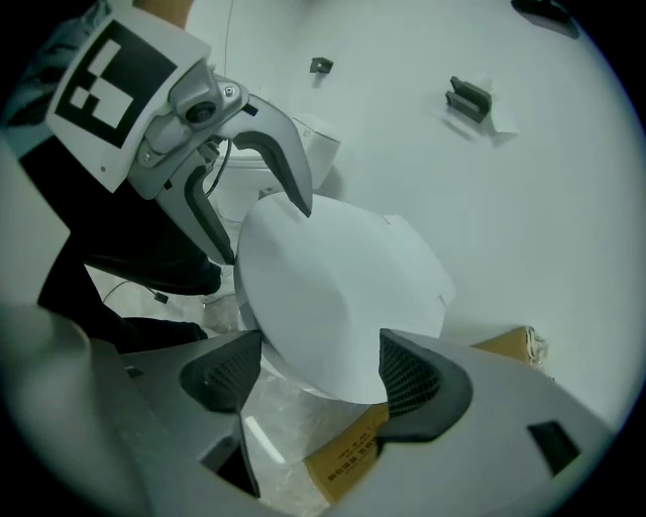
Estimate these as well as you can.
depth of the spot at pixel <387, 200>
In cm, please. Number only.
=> 72.7
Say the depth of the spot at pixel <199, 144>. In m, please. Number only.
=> 0.073
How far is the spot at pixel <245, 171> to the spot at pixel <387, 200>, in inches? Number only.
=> 27.8
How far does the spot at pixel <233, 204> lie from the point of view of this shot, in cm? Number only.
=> 76.8
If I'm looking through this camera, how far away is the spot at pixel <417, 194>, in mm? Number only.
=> 599
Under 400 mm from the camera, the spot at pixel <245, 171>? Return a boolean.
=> false
